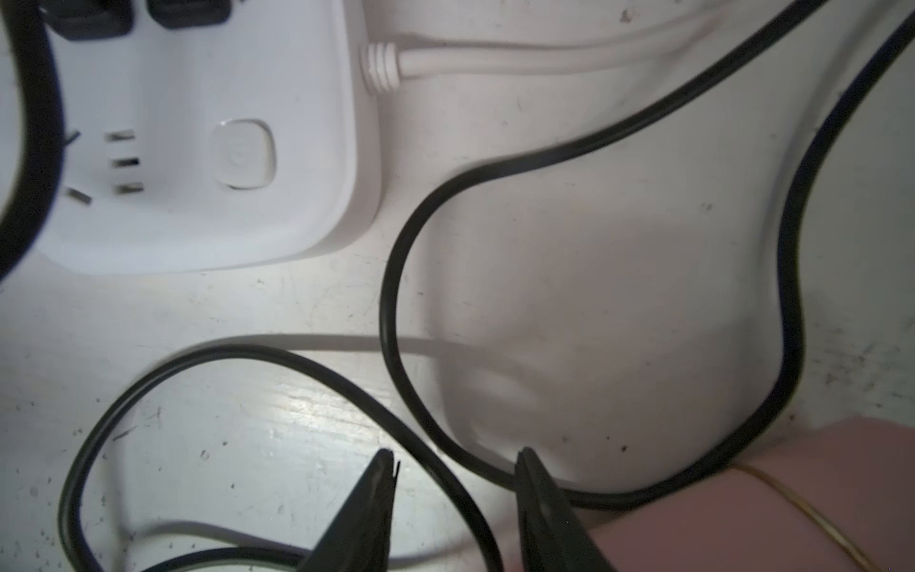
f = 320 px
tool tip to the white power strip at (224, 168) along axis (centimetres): 2.4
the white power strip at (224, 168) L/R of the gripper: left
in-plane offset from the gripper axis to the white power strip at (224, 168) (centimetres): left: 6.1, then up: 7.5
